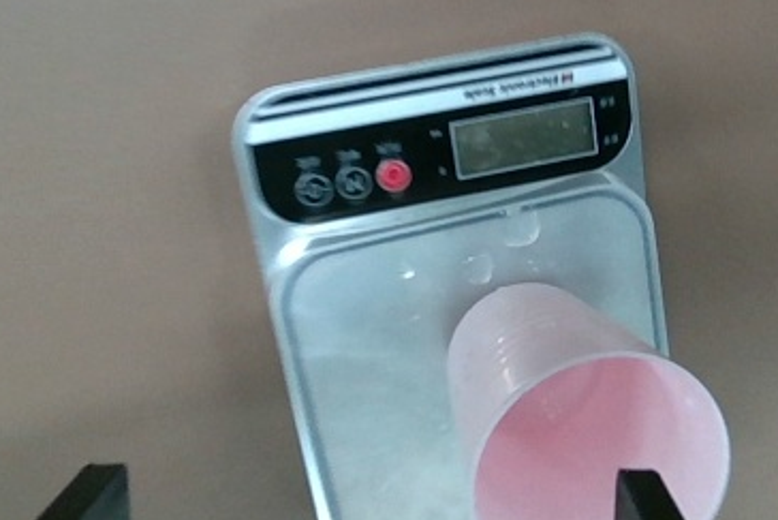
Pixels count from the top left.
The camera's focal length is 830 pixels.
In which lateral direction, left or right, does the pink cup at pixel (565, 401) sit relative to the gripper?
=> Right
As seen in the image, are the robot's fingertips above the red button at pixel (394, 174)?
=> No
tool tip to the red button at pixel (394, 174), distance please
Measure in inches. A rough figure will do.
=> 6 in
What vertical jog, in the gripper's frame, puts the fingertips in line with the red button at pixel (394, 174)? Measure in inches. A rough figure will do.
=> Up: 2 in
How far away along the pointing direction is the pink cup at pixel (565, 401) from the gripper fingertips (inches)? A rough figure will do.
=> 6 in
